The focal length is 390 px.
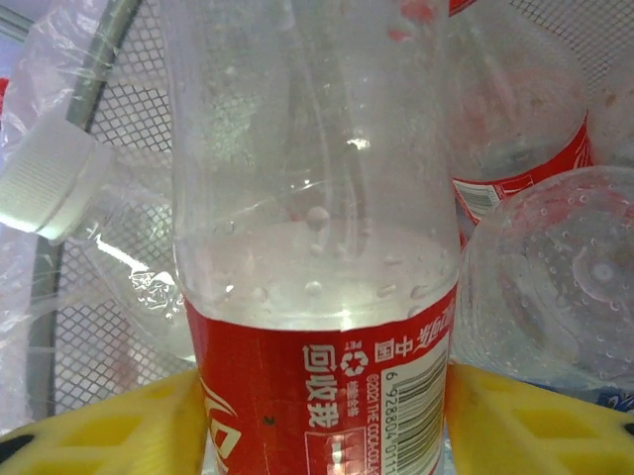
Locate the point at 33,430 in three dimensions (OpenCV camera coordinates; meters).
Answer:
(-0.050, 0.033, 0.066)

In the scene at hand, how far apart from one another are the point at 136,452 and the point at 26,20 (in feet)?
2.56

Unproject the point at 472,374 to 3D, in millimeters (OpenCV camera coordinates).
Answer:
(33, 30, 84)

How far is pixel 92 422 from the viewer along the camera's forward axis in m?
0.07

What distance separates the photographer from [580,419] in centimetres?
6.7

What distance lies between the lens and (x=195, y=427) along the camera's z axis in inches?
3.29

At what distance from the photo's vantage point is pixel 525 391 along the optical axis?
7.5cm

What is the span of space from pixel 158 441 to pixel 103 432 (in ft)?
0.04

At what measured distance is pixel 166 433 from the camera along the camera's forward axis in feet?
0.23

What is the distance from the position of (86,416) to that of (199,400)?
23 mm

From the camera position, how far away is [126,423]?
0.07 meters

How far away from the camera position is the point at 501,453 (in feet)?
0.21

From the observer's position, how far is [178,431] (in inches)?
2.95

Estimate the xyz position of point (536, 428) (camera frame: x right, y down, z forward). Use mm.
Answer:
(39, 34, 68)

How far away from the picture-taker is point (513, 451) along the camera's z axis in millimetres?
61

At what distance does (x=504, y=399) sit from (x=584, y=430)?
0.01 m
